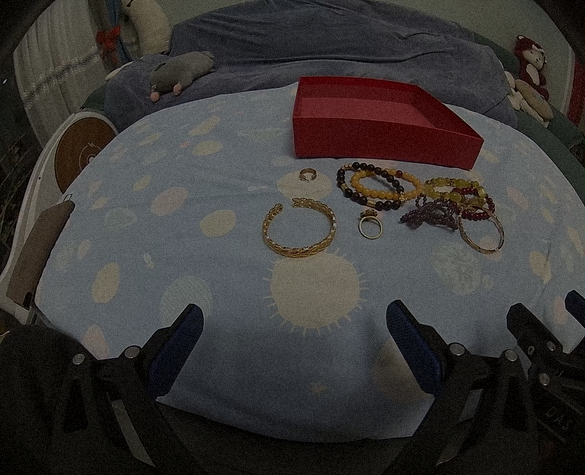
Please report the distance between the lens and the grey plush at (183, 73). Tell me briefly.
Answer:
30.2 inches.
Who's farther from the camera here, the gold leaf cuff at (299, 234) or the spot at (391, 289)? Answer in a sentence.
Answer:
The gold leaf cuff at (299, 234) sits farther back.
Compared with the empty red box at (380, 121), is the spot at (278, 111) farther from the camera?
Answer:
Yes
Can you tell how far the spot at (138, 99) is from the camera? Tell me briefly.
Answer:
Around 30.4 inches.
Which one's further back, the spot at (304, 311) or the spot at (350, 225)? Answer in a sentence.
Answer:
The spot at (350, 225) is deeper.
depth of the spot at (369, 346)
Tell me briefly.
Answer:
4.7 inches or so.
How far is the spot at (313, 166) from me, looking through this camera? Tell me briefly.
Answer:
9.2 inches from the camera.
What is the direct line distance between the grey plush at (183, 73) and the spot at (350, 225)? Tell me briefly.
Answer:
approx 44.3 inches
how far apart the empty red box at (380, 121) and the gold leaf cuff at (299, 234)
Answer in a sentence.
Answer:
That's roughly 5.7 inches.
